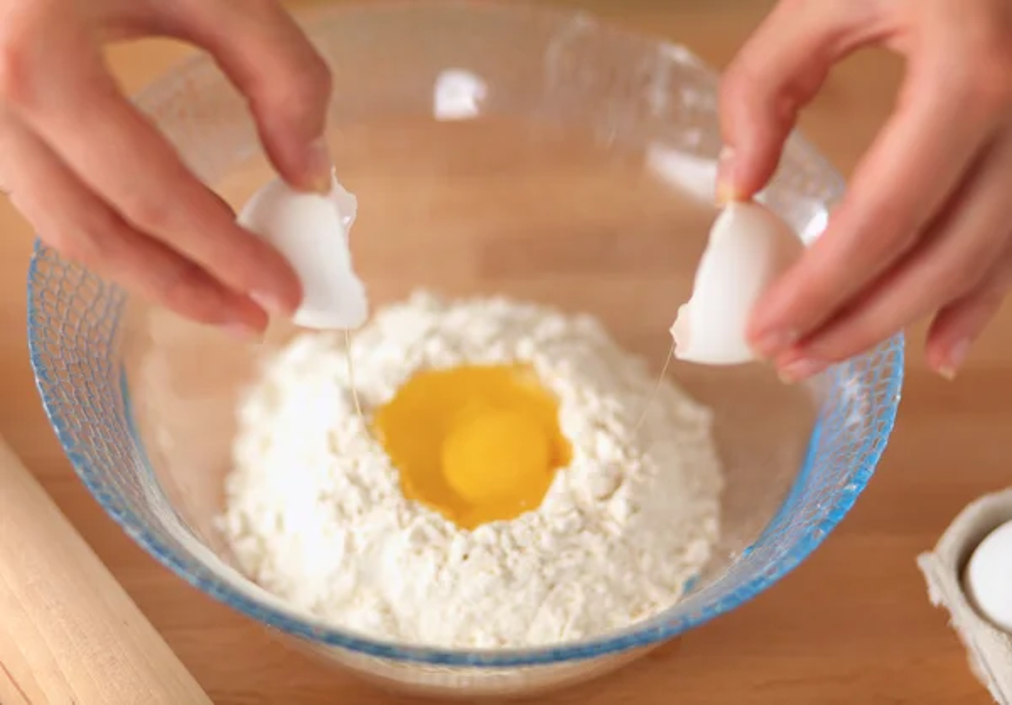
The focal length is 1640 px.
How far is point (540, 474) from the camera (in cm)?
50.0
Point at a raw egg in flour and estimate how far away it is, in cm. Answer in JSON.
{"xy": [474, 441], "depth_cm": 50.4}
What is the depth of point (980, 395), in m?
0.544
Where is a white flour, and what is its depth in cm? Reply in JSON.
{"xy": [434, 564], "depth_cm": 46.9}
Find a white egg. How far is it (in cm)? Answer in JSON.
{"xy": [732, 284], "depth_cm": 43.0}
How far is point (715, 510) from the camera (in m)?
0.508
